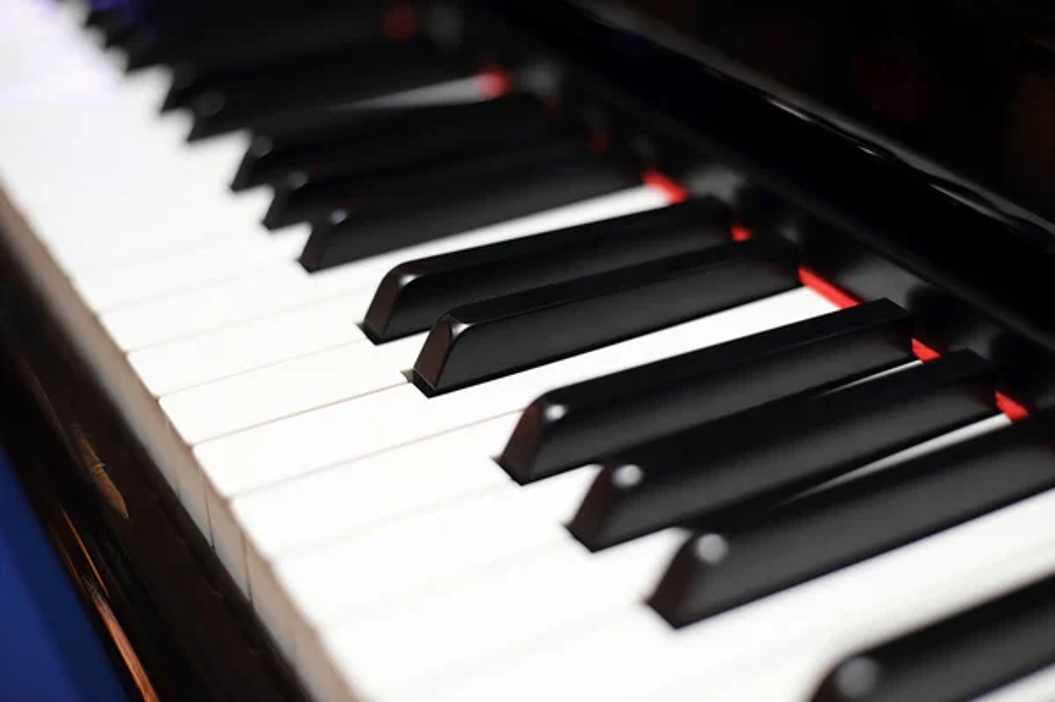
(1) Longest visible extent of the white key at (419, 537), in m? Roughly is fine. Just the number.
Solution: 0.14
